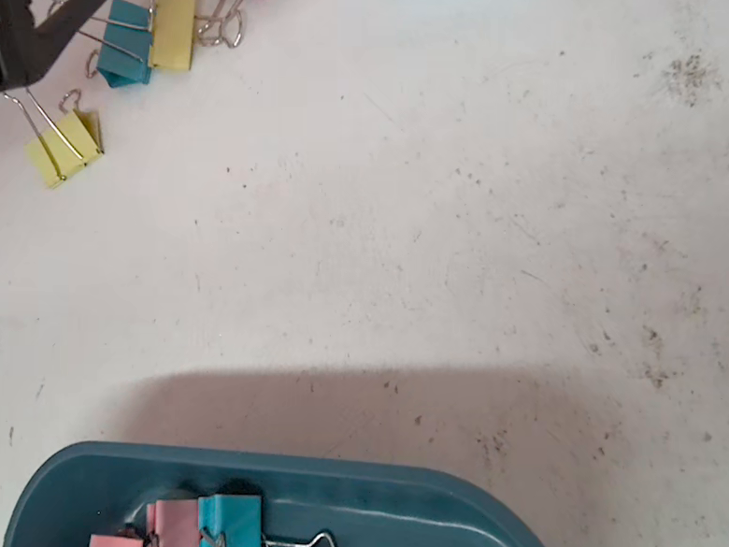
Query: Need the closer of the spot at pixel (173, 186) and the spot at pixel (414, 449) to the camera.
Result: The spot at pixel (414, 449).
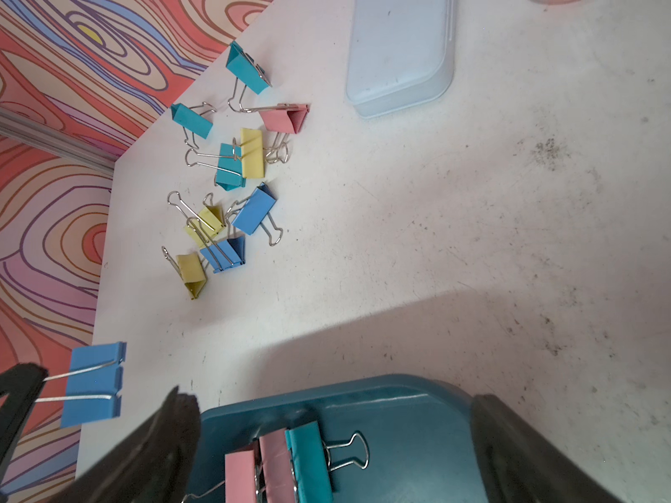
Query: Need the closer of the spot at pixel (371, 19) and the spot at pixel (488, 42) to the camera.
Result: The spot at pixel (488, 42).
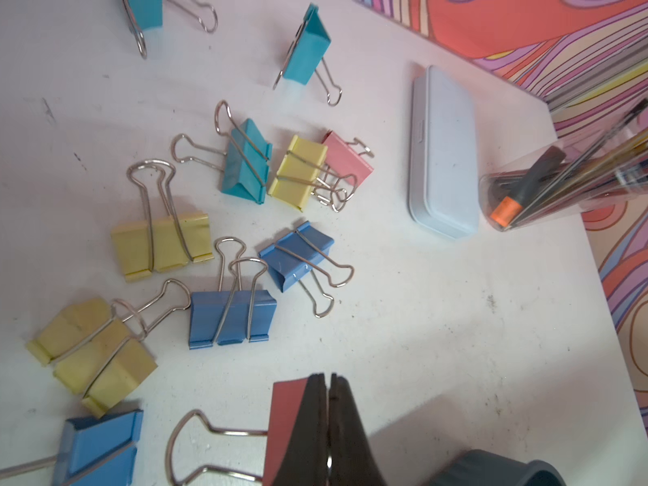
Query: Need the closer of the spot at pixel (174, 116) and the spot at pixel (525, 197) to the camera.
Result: The spot at pixel (174, 116).
